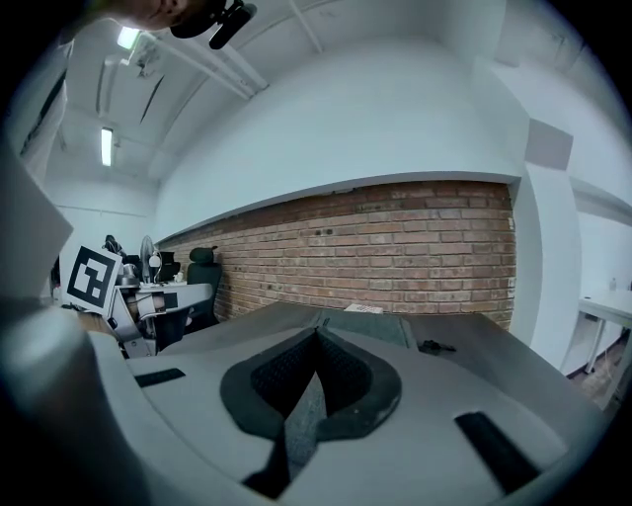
Estimate the distance from the camera to the black office chair @ [202, 278]. (Unit: centimetres)

115.0

How far does pixel [205, 227] lie from the point of view of this shot, in centimetres?

146.1

Which sits in front relative to the camera, pixel [323, 202] or pixel [374, 290]?

pixel [374, 290]

At what distance from the camera does pixel [202, 231] appear, in centimetres?

149.5

please estimate depth for pixel [229, 139]
(Unit: centimetres)

113.4

